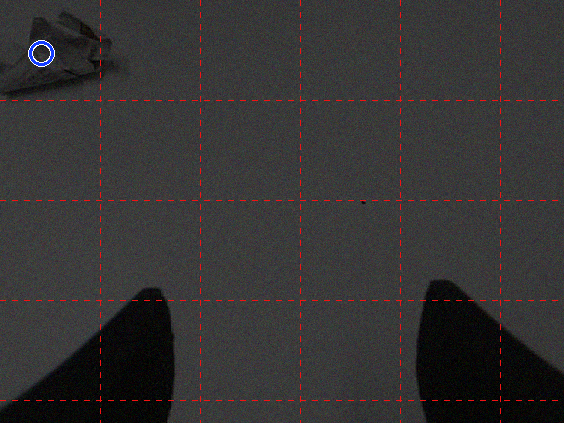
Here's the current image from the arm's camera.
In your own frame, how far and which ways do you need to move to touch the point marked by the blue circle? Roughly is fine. left by 15 centimeters, up by 0 centimeters, forward by 28 centimeters
